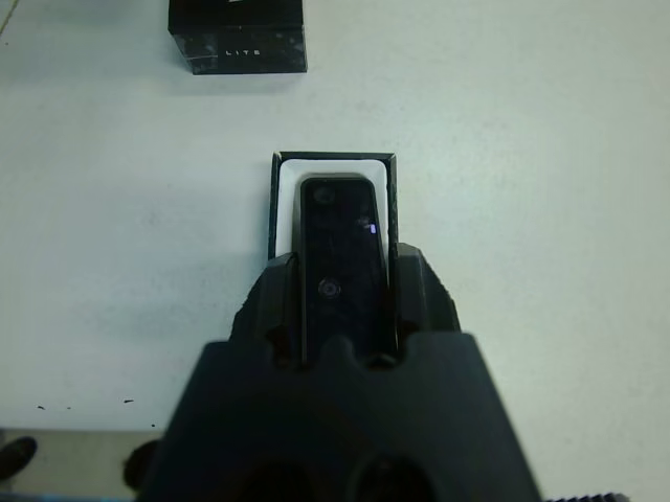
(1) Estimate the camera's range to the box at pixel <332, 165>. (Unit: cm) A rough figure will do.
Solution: around 12 centimetres
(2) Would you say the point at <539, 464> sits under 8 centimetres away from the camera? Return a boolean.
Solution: false
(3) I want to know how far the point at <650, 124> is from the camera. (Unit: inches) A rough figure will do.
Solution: around 6 inches
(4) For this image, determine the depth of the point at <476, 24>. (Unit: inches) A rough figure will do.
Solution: around 6 inches
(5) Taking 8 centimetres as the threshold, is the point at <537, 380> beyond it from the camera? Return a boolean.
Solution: true
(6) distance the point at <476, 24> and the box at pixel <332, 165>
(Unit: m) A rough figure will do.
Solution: around 0.12 metres
